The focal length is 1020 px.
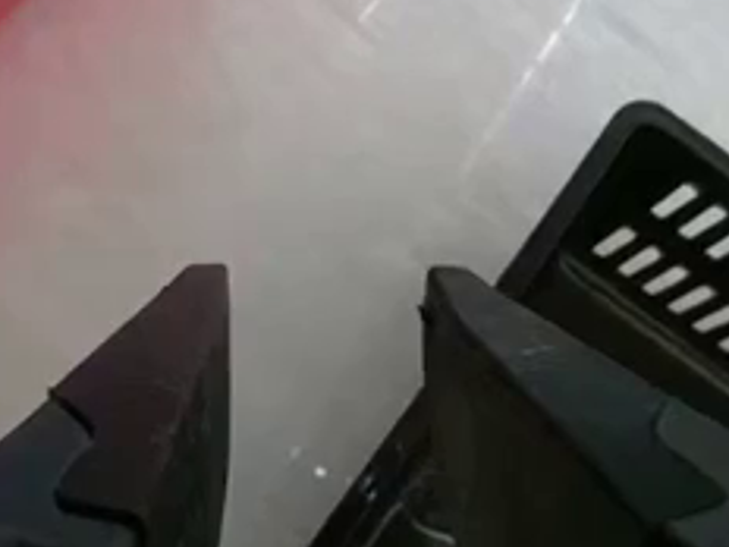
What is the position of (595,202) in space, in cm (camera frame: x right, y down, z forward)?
(4.5, -1.5, 20.9)

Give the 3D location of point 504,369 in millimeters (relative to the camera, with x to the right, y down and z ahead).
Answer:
(11, 7, 86)

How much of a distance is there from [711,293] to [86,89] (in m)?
0.148

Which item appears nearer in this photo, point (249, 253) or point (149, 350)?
point (149, 350)

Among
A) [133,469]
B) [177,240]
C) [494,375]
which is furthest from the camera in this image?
[177,240]

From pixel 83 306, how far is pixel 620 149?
0.119 meters

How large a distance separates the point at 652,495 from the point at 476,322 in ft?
0.099

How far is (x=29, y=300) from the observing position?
0.735ft

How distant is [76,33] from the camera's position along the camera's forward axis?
9.37 inches

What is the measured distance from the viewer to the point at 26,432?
0.230 feet

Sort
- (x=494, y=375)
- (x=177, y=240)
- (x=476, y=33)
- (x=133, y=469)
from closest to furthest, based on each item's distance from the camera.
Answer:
(x=133, y=469) → (x=494, y=375) → (x=177, y=240) → (x=476, y=33)

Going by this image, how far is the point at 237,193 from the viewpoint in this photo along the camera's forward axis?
0.781ft

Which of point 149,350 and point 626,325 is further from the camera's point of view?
point 626,325

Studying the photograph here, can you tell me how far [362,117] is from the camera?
0.248 m

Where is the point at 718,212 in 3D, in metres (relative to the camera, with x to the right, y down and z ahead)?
(0.069, -0.013, 0.211)

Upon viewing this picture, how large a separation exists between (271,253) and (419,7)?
0.244 feet

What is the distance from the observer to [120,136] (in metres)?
0.235

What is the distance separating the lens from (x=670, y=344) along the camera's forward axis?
24.5 cm

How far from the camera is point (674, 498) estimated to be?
0.217 feet

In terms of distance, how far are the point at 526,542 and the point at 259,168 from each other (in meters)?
0.167

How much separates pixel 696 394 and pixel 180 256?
12.1cm

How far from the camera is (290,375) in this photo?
0.762ft

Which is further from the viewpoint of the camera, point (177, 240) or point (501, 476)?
point (177, 240)
